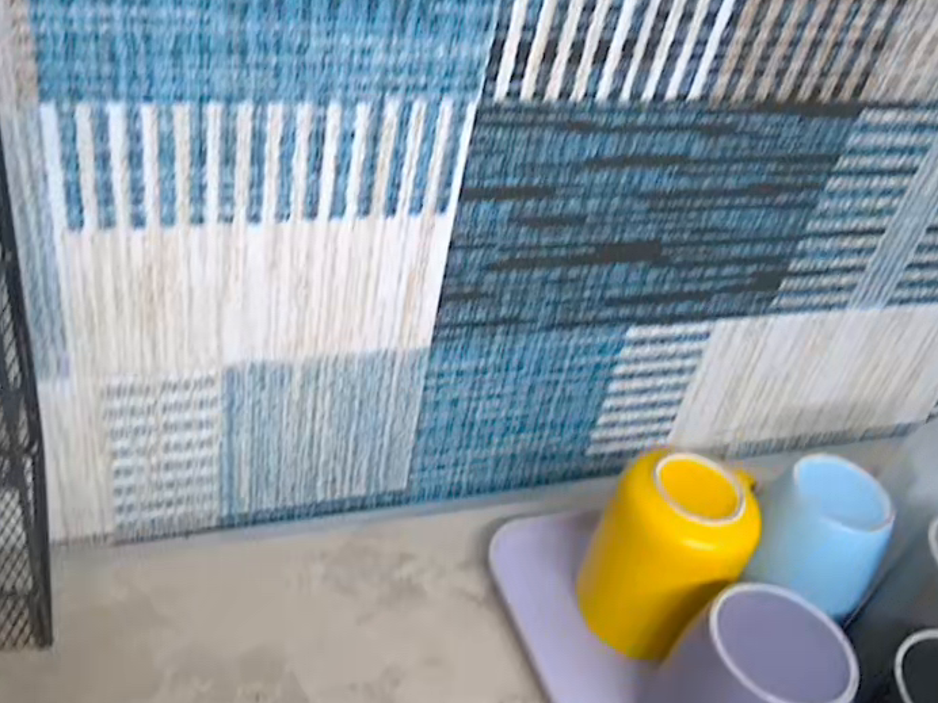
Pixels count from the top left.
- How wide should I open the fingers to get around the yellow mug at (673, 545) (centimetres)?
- 7.4 cm
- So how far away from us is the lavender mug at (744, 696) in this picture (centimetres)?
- 43.5 cm
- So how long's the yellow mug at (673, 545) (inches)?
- 4.7 in
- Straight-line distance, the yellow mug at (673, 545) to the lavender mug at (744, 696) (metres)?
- 0.086 m
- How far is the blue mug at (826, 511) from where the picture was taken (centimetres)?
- 49.8 cm
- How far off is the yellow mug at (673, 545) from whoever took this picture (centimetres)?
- 49.1 cm
